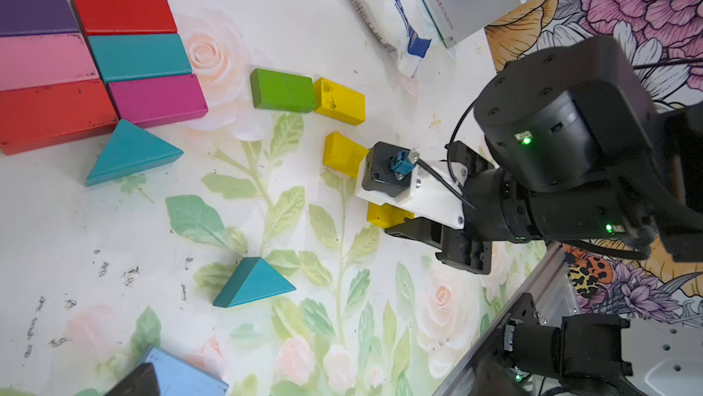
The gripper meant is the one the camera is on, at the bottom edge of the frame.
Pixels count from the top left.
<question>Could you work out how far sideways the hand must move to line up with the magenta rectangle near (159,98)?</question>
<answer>left 114 mm</answer>
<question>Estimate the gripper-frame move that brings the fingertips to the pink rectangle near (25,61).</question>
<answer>left 172 mm, then up 71 mm, then forward 140 mm</answer>
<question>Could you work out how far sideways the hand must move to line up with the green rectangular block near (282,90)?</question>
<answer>left 34 mm</answer>
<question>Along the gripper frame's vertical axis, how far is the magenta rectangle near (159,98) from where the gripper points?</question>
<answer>up 45 mm</answer>
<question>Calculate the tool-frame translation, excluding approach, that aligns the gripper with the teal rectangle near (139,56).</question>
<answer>left 126 mm, then up 70 mm</answer>
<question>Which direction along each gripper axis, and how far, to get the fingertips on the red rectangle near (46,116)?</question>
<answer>left 161 mm, then up 43 mm, then forward 128 mm</answer>
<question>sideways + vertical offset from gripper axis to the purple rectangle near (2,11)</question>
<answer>left 183 mm, then up 95 mm</answer>
